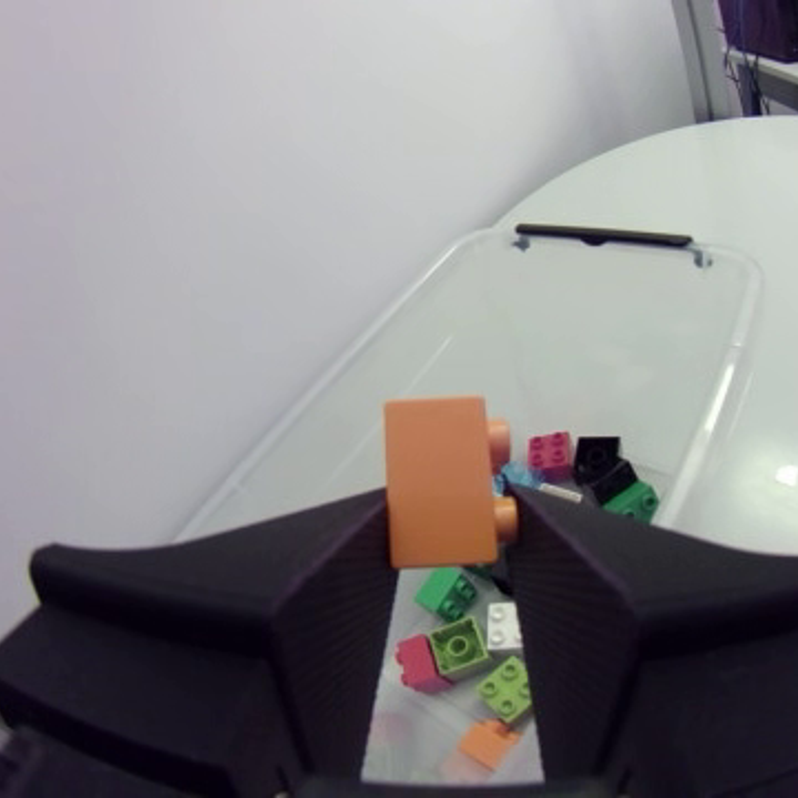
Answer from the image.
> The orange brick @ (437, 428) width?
1.8 centimetres
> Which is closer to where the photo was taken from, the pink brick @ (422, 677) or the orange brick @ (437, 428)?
The orange brick
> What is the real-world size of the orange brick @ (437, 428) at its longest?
3.0 centimetres
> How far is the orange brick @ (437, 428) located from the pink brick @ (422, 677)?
24.0 centimetres
